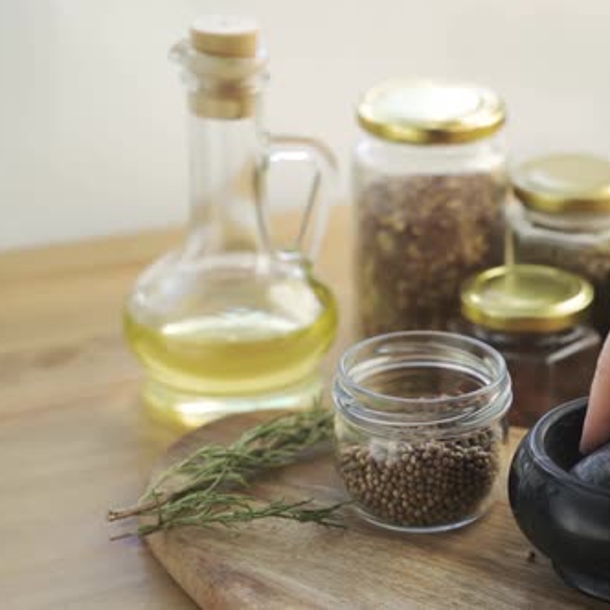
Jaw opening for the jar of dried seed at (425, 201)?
8 centimeters
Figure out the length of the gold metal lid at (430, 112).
7 centimeters
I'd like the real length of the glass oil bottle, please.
19 centimeters
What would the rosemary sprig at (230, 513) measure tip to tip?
10 centimeters
